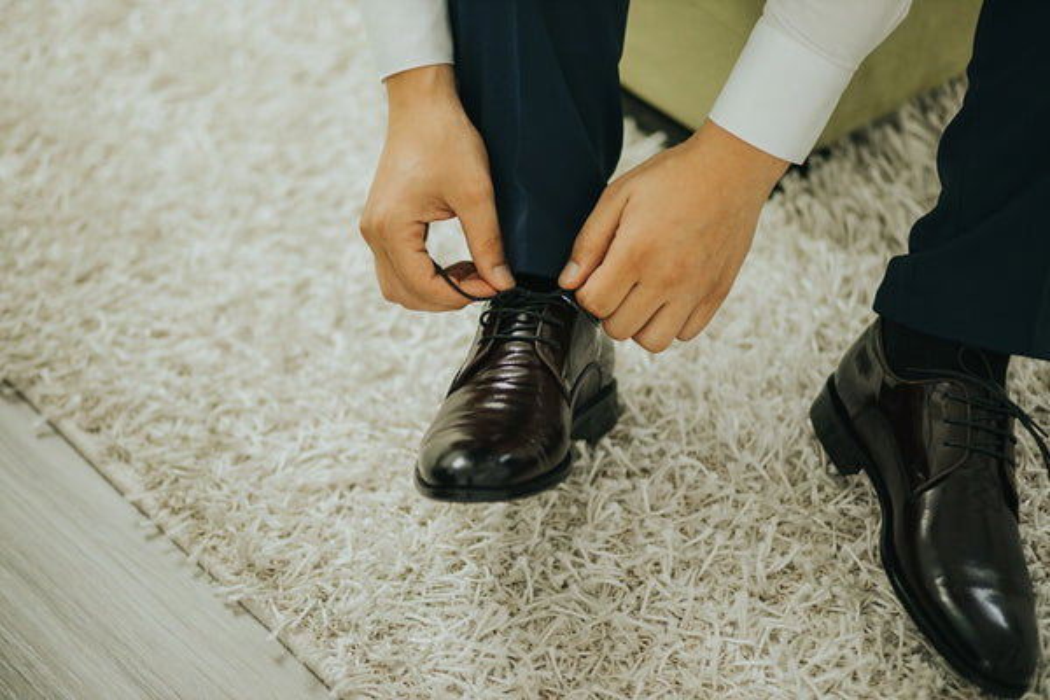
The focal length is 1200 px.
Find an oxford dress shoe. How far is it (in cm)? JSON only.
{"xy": [520, 401], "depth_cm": 74.1}
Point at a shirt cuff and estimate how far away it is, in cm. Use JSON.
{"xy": [779, 93], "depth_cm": 68.4}
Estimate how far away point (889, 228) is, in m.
0.999
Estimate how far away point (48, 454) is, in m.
0.873
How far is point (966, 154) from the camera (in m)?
0.715
